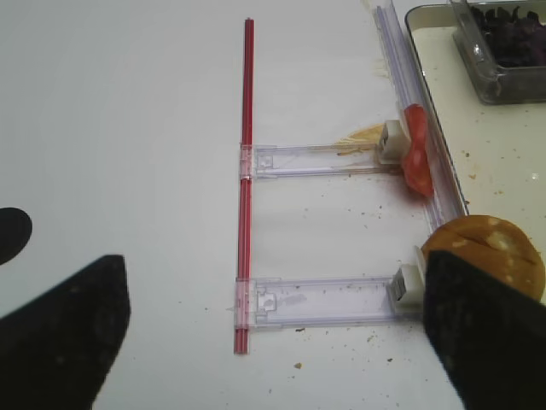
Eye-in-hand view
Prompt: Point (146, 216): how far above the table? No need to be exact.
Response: 0 cm.

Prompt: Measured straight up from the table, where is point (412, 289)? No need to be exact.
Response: 5 cm.

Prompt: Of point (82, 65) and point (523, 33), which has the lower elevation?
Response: Point (82, 65).

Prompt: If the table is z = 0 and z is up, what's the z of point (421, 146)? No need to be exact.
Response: 4 cm.

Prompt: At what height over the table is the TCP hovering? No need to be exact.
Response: 21 cm.

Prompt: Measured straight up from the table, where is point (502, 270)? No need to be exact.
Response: 6 cm.

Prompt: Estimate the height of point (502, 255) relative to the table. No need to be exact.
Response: 6 cm.

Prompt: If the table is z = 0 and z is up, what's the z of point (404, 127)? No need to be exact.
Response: 4 cm.

